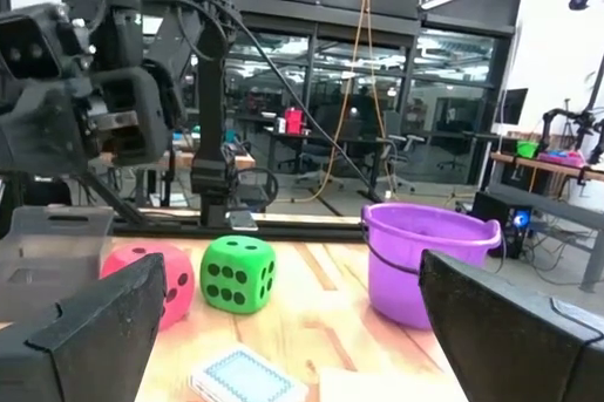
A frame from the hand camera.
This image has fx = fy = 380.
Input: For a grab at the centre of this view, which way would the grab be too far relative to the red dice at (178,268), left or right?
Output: Right.
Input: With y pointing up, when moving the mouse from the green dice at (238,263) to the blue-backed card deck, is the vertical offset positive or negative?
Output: Negative.
